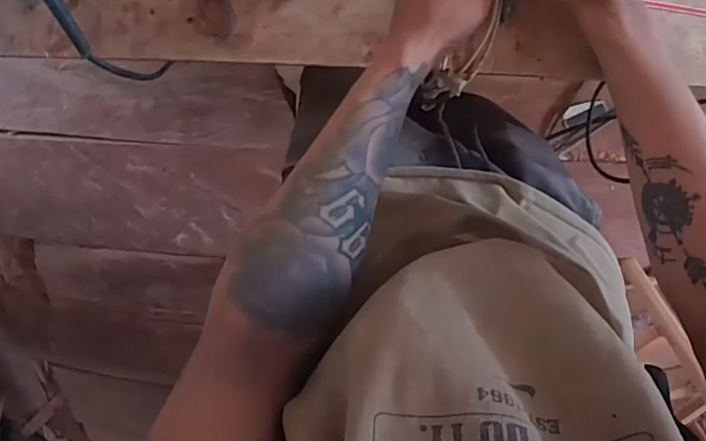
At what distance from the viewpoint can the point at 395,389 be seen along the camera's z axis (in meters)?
0.282

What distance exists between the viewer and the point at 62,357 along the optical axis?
5.828 feet

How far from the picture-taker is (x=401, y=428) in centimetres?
26.3

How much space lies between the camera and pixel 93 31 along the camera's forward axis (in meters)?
0.508

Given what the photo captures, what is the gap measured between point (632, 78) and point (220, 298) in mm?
319

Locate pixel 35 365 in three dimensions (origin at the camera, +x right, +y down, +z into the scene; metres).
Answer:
(-1.194, 0.583, 1.792)

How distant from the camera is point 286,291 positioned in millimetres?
371

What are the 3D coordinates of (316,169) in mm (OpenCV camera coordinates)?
(-26, -35, 387)

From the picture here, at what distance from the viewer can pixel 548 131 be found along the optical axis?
1.296m

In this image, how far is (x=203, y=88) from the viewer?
1.281 meters

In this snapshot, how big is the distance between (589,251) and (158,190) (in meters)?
1.185

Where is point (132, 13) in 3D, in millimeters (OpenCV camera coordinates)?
(-229, -188, 501)

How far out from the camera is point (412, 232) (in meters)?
0.458

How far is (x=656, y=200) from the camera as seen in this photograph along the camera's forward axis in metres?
0.344
